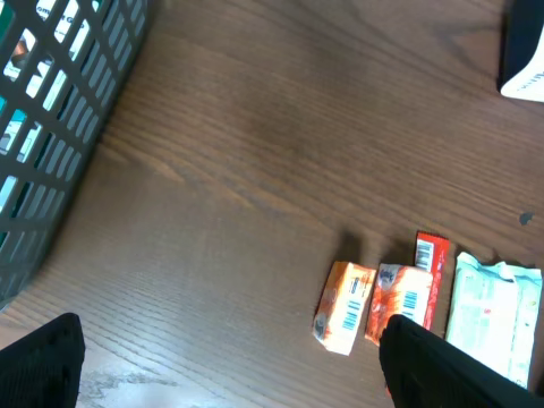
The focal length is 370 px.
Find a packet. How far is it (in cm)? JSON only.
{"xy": [351, 278], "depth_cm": 30.8}
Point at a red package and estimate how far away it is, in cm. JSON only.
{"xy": [432, 244], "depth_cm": 36.0}
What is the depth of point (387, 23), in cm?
39.1
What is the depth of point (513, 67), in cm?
35.9
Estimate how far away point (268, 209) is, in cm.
36.7
